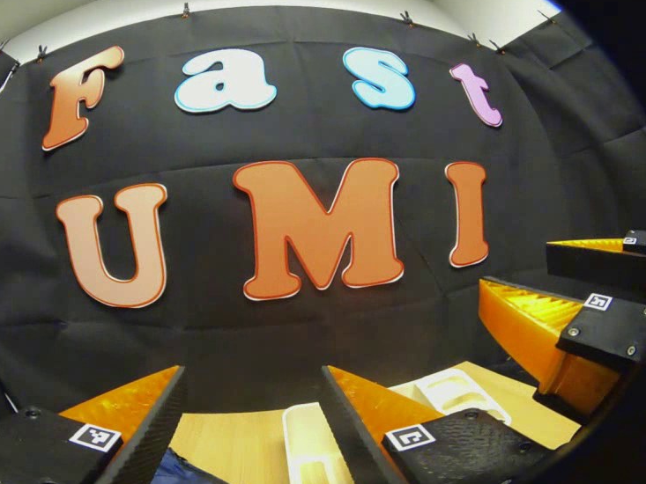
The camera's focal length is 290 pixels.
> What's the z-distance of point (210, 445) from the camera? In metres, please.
Approximately 0.474 m.
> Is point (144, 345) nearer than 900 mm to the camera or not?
Yep
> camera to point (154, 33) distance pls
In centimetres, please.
It's about 48.6 cm away.
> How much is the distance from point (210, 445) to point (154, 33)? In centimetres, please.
Somewhere around 128.8 cm.
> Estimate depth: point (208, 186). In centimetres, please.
Point (208, 186) sits about 54.9 cm away.
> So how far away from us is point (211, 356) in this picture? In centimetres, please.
Approximately 59.8 cm.
